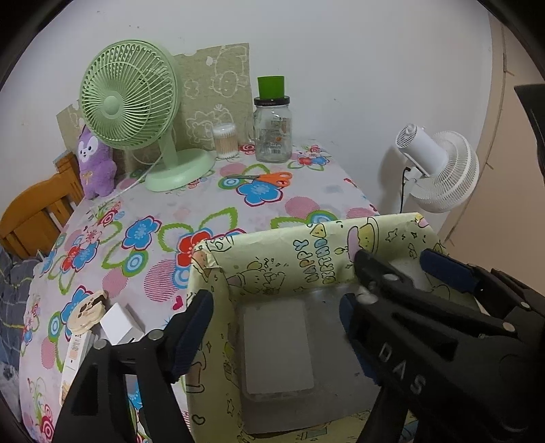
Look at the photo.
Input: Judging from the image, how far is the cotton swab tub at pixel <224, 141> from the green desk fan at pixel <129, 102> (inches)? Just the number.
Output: 9.6
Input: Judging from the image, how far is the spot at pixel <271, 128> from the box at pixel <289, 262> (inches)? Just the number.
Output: 12.3
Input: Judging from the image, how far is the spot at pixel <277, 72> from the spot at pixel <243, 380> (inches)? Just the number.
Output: 22.8
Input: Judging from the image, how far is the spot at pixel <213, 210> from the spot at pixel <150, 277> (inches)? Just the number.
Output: 5.7
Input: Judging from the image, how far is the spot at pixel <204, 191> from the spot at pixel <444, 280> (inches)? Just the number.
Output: 14.8
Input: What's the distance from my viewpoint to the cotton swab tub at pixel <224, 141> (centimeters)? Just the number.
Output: 42.8
